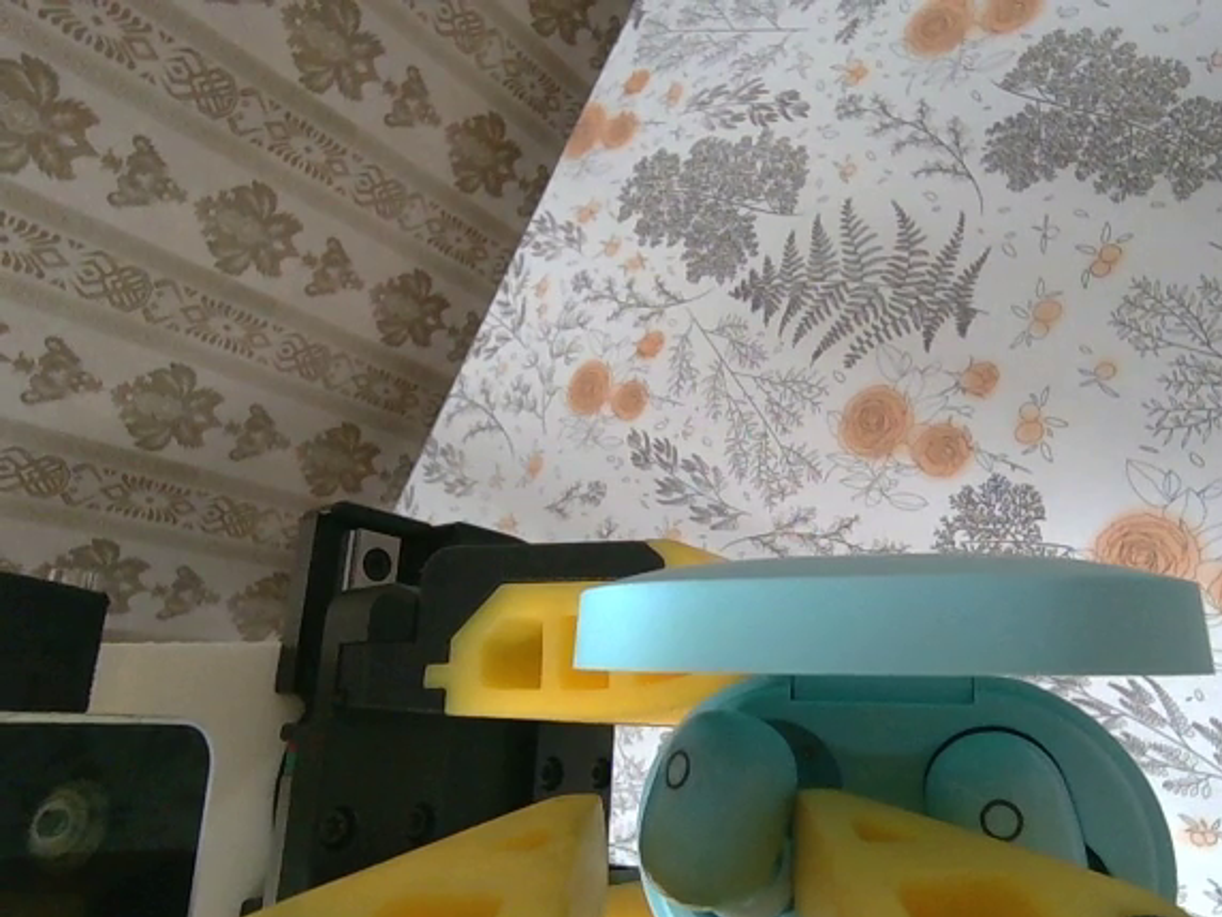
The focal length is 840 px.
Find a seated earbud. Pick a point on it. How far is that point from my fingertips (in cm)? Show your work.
Where the fingertips would meet: at (700, 830), depth ≈ 9.3 cm
Seated earbud: at (723, 789), depth ≈ 8.9 cm
Forward = object depth − fingertip depth = 8.9 − 9.3 = -0.4 cm
Right of the fingertips ≈ 0.2 cm
Down from the fingertips ≈ -0.6 cm
Straight-line distance = √(forward² + right² + down²) = √((-0.4)² + 0.2² + (-0.6)²) = 0.7 cm
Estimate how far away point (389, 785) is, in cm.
13.8
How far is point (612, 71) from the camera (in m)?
0.642
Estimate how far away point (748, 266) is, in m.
0.519
